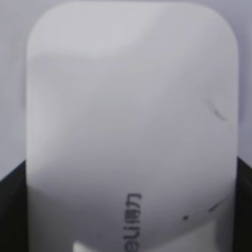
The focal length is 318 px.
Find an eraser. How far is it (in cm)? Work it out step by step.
Pixel: (131, 128)
Edges: (26, 136), (237, 136)
Span in the image = 237 - 26 = 211 px
Real span ≈ 6.0 cm
Distance = focal length · real span / span in the image = 318 · 6.0 / 211 = 9.0 cm
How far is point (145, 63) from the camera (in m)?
0.09
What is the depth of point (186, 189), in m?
0.09
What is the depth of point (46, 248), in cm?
9.3
